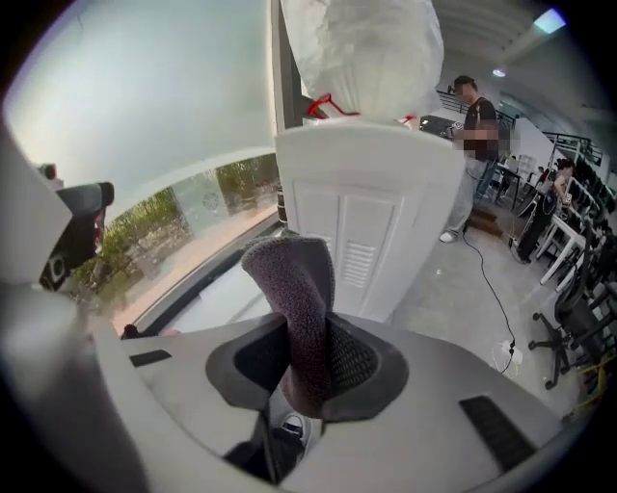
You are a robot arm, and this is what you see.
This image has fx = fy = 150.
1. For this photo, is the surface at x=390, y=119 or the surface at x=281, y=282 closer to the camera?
the surface at x=281, y=282
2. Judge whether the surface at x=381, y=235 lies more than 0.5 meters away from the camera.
no
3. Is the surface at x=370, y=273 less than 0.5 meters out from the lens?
yes
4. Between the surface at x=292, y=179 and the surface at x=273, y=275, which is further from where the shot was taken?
the surface at x=292, y=179
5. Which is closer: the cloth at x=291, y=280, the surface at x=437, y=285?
the cloth at x=291, y=280
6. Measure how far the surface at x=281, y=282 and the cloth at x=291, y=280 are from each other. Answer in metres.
around 0.006 meters
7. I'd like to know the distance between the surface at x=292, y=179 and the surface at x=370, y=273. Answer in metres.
around 0.234 meters
